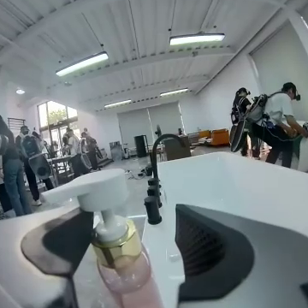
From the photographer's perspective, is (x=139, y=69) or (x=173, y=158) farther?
(x=139, y=69)

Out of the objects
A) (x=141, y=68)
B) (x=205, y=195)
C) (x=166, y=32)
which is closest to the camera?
(x=205, y=195)

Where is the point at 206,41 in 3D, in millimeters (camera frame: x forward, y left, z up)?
(2598, -1479, 2799)

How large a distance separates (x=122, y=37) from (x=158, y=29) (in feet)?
2.464

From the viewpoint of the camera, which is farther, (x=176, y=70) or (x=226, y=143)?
(x=226, y=143)

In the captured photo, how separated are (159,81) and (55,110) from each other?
422.8 centimetres

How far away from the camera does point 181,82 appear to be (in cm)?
488.2

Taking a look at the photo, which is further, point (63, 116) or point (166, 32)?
point (63, 116)

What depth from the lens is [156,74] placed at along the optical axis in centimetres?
404.0

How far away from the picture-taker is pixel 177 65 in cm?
368.8

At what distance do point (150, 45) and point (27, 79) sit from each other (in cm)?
321.0

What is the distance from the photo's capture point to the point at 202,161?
4.412 feet

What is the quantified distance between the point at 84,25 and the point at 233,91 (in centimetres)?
469.6

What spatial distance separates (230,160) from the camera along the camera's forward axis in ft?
3.674

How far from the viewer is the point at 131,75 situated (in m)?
3.709

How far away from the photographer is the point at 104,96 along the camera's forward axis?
14.817 feet

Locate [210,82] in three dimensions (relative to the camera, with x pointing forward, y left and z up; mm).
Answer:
(4979, -2523, 2958)

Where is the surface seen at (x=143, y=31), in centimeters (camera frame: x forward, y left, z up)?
(193.0, 10.7, 241.2)

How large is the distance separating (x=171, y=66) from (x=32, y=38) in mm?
3771

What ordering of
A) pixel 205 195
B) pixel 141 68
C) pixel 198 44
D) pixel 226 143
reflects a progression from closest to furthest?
pixel 205 195, pixel 198 44, pixel 141 68, pixel 226 143

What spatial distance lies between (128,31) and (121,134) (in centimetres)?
383.0

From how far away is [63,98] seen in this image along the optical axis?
3.659 meters

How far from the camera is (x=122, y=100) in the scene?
4.747 meters
